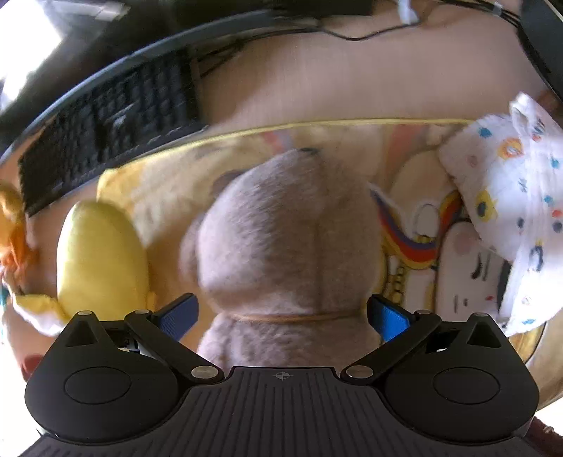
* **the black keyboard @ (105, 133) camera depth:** 0.26 meters
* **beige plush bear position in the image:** (281, 231)
